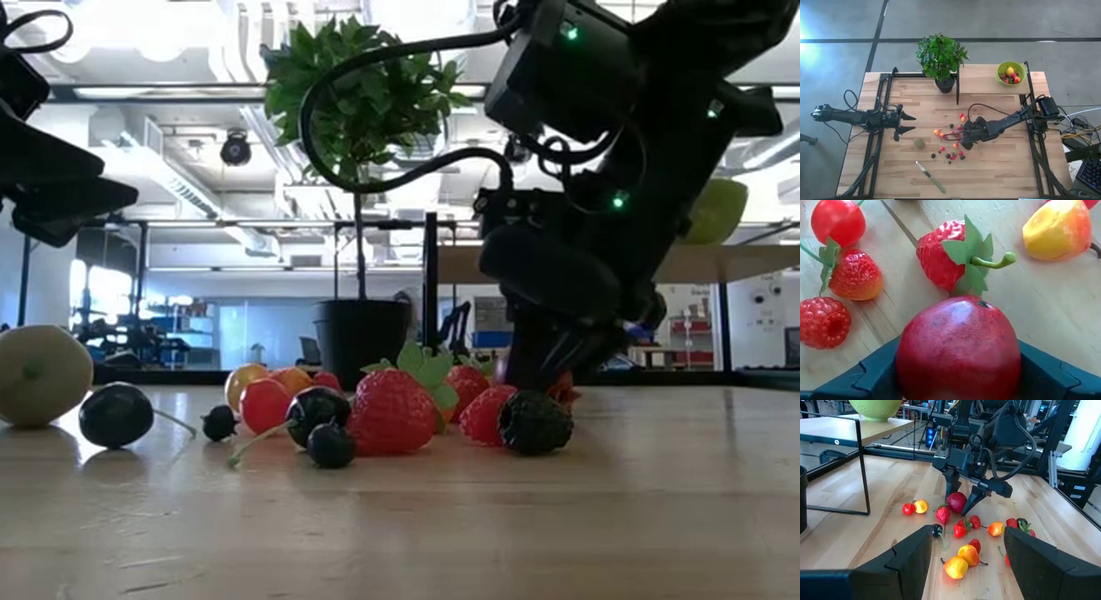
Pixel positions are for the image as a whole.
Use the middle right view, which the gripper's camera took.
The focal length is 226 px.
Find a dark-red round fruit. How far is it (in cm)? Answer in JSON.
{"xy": [958, 360], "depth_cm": 6.9}
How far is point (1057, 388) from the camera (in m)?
0.061
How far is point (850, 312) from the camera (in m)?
0.114
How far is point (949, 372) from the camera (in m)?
0.068
